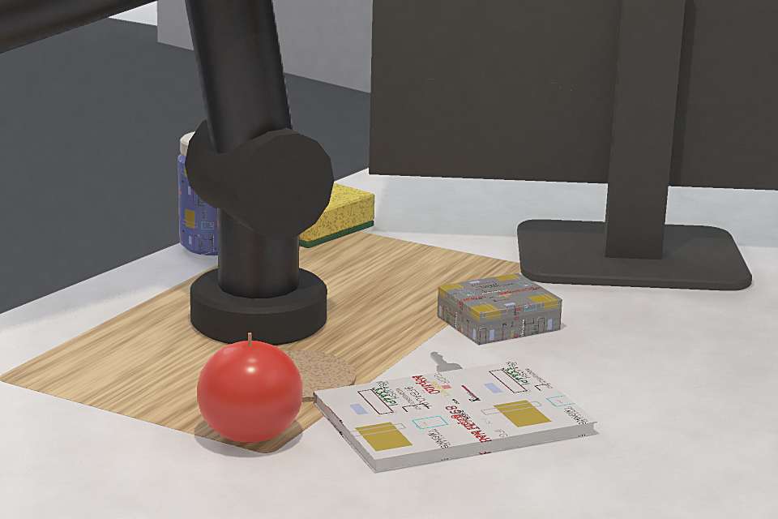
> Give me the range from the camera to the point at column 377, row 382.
1.21 m
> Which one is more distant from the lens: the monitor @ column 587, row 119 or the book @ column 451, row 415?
the monitor
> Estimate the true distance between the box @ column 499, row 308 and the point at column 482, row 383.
0.12 m
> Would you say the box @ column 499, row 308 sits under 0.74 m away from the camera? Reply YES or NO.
NO
